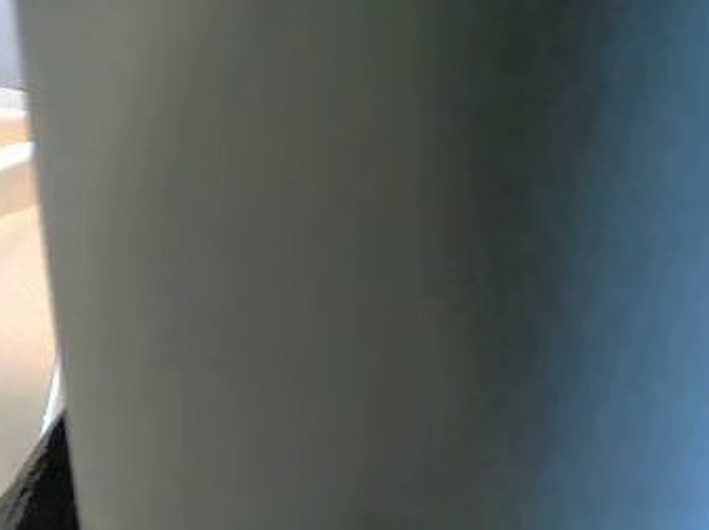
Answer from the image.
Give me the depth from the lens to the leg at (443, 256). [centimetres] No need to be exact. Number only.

5

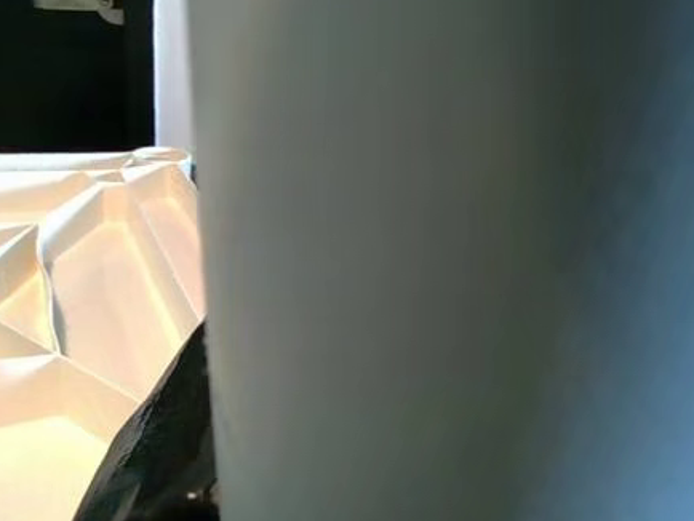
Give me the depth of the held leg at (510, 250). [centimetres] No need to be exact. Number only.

5

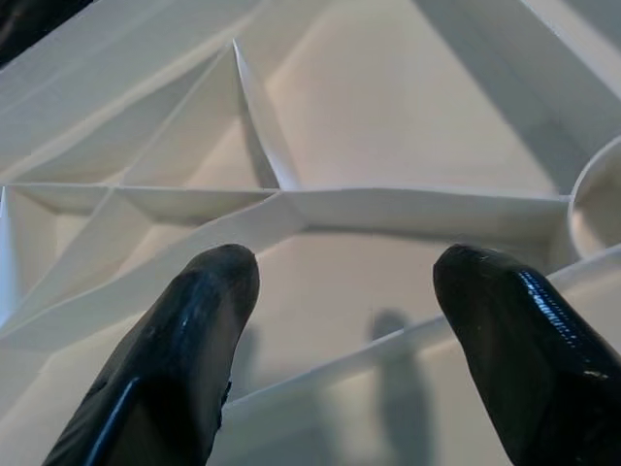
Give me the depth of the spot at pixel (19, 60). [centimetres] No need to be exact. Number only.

22

